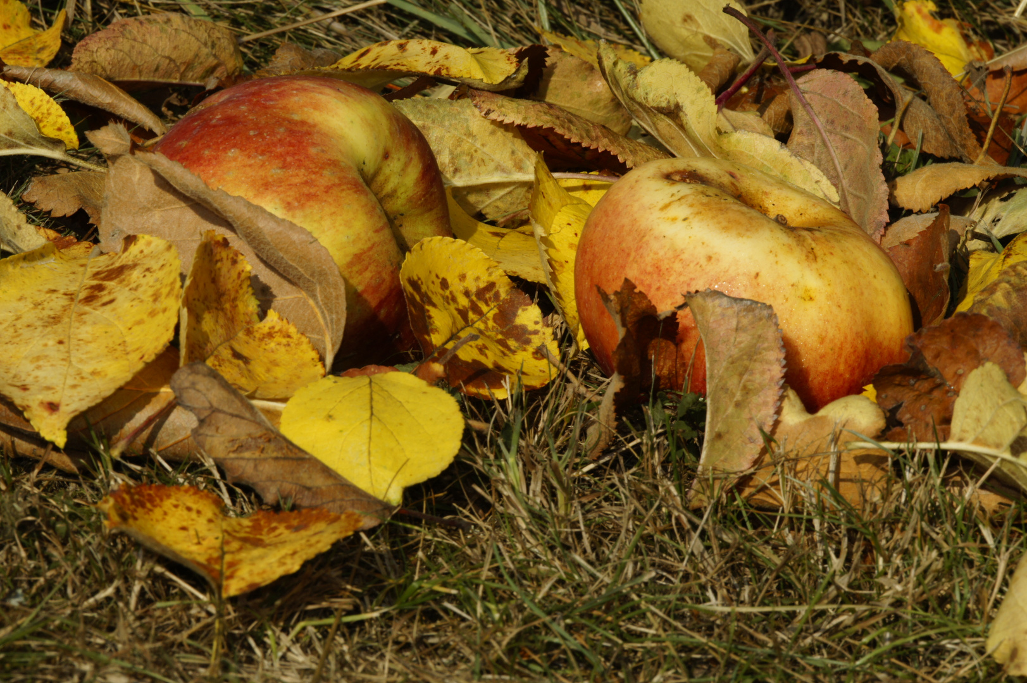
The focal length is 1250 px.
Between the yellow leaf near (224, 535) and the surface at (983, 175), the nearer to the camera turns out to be the yellow leaf near (224, 535).
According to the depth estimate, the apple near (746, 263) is 283 millimeters from the camera.
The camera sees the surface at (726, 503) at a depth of 281 millimeters.
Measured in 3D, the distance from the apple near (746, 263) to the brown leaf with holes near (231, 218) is 117 millimeters.
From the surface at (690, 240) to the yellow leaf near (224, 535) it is 122 millimeters.
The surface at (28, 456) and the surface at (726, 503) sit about 159 millimeters from each other.
